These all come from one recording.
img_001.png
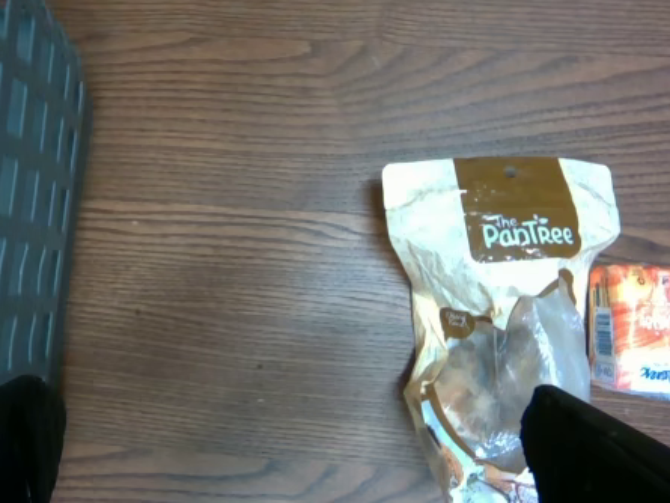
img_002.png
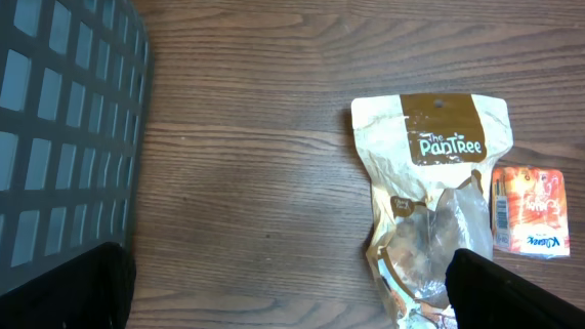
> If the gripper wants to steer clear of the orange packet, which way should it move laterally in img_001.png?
left
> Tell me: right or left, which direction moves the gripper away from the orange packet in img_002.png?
left
